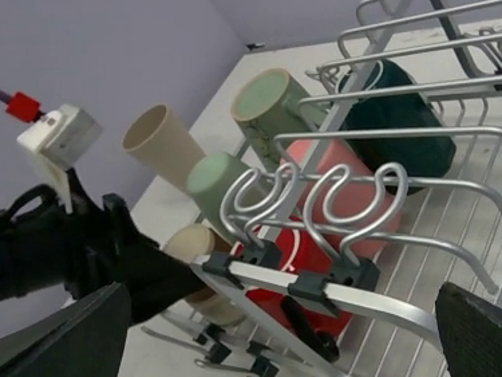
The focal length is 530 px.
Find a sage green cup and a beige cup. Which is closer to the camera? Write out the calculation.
Sage green cup: at (264, 109), depth ≈ 50.7 cm
Beige cup: at (157, 140), depth ≈ 69.9 cm
Compare the depths: 50.7 < 69.9
Closer: sage green cup
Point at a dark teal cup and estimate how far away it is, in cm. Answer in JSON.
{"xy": [425, 156], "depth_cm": 46.0}
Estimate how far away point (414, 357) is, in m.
0.439
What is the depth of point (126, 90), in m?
0.897
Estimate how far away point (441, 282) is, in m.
0.470
